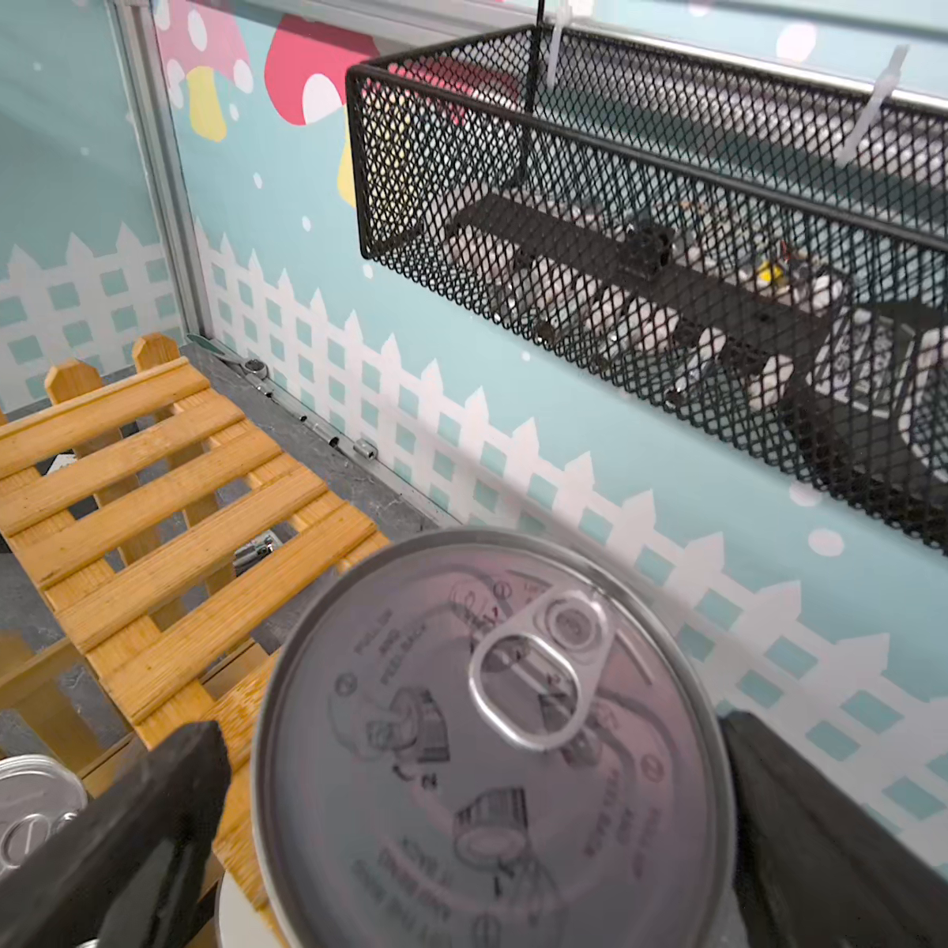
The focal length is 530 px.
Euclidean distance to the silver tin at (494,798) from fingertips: 16 millimeters
